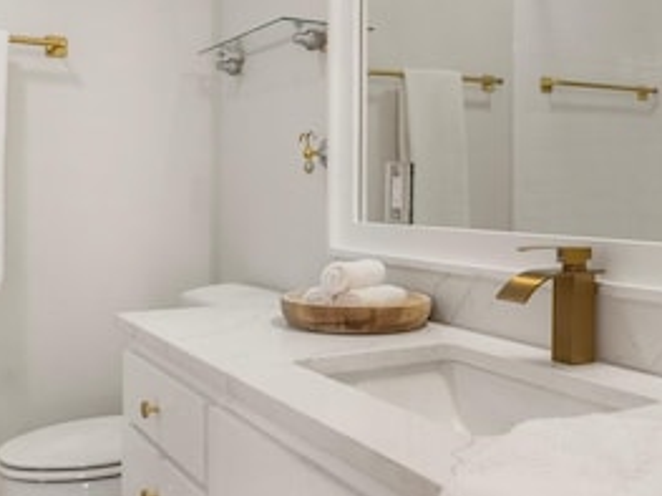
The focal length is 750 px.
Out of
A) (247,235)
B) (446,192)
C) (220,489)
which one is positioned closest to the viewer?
(220,489)

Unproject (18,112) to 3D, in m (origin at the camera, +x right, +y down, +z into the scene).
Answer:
(-0.91, -0.40, 2.17)

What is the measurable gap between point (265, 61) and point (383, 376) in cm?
119

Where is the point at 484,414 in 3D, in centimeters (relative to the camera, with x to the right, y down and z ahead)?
(25, 26, 124)

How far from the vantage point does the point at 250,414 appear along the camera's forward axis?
106cm

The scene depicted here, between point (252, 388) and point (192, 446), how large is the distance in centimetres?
26

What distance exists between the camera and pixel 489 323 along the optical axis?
1390mm

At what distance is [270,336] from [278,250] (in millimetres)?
752

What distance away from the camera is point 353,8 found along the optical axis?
177 cm

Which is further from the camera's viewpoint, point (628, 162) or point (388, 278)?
point (388, 278)

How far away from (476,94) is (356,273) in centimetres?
44

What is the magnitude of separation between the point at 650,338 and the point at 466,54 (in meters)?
0.70

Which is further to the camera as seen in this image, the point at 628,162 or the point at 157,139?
the point at 157,139

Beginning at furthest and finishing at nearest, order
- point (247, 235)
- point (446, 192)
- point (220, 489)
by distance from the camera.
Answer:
point (247, 235) > point (446, 192) > point (220, 489)

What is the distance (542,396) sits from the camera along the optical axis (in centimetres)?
112

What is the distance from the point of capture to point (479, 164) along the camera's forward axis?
149cm

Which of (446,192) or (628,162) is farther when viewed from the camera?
(446,192)

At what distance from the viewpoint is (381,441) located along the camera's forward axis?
0.80m

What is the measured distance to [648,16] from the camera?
1133mm

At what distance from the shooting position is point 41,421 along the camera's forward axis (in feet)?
7.42

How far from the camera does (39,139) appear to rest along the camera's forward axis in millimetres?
2200

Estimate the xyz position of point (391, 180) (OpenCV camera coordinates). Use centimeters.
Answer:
(14, -16, 171)

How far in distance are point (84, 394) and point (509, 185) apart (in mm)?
1521
